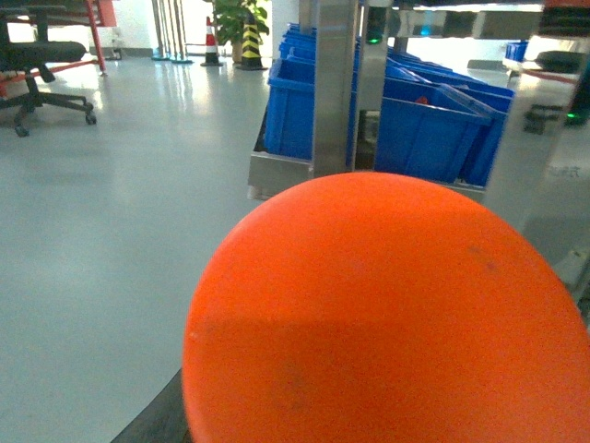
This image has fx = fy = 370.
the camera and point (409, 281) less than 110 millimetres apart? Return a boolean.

true

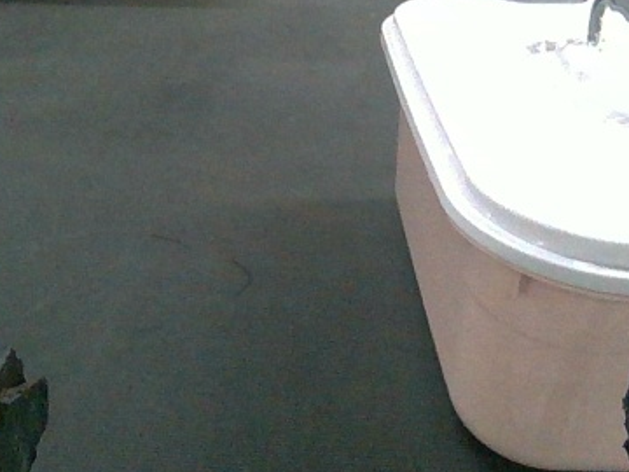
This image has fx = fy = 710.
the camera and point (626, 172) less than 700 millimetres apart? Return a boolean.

true

